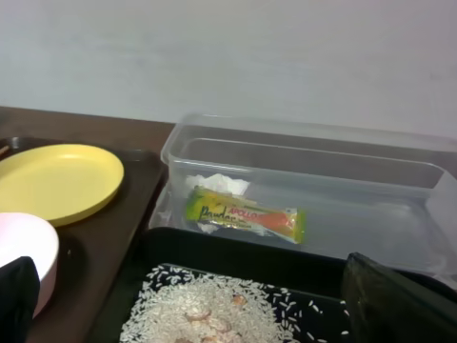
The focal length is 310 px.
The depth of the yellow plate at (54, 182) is 42.5 cm.
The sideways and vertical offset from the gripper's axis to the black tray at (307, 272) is 11.0 cm to the right and 12.7 cm down.
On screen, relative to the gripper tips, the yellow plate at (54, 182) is higher.
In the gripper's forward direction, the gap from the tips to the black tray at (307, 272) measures 14.2 cm.
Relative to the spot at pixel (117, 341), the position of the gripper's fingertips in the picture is higher.
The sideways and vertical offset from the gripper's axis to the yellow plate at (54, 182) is 18.0 cm to the left and 12.0 cm down.
